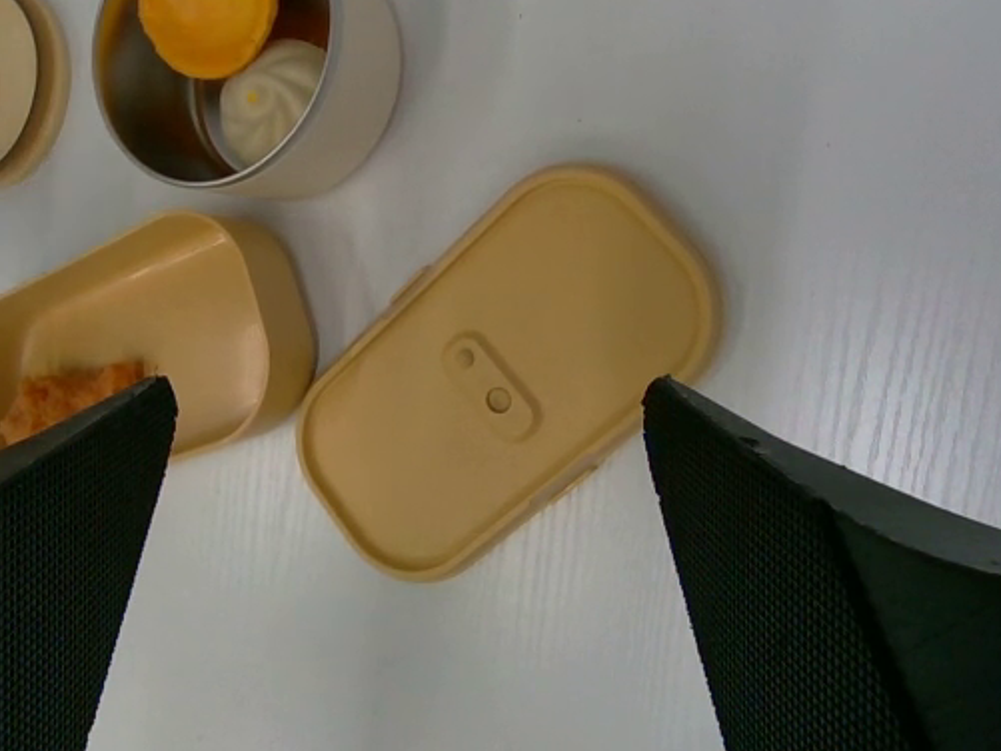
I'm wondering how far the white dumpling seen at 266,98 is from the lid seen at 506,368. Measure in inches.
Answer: 5.6
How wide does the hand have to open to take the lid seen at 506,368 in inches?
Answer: 4.0
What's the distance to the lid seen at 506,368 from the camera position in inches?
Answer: 12.1
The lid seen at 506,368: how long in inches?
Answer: 7.3
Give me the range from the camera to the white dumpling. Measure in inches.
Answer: 12.3
